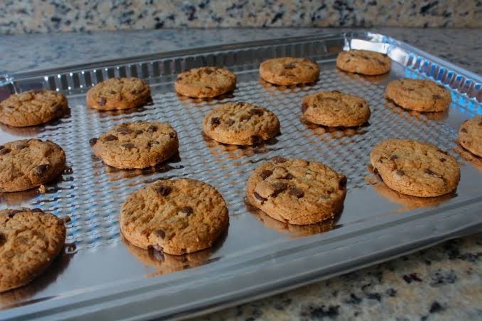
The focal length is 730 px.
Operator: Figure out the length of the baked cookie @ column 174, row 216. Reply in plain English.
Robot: The estimate for the length of the baked cookie @ column 174, row 216 is 0.059 meters.
